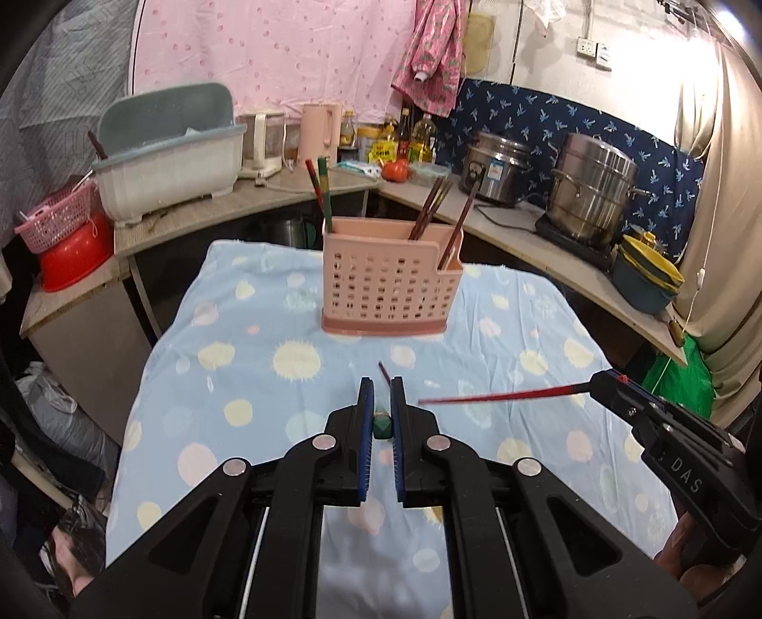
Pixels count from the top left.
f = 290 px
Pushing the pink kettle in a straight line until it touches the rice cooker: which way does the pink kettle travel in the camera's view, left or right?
Right.

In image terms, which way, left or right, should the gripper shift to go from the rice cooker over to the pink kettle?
Left.

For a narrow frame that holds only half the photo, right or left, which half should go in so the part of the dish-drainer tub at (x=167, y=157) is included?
Left.

